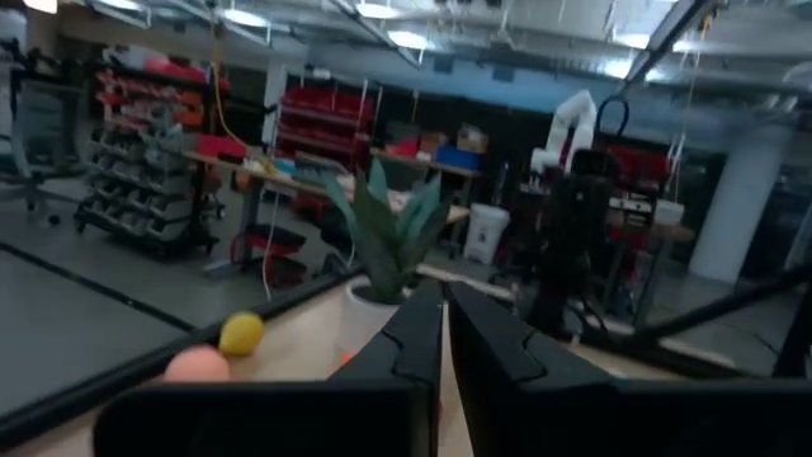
Turn this picture through a full turn: is the yellow lemon seen at 244,329 then on the left or right of it?
Left.

Which way should the yellow lemon seen at 244,329 be pushed to move it toward the middle of the photo, right or left?
Right.

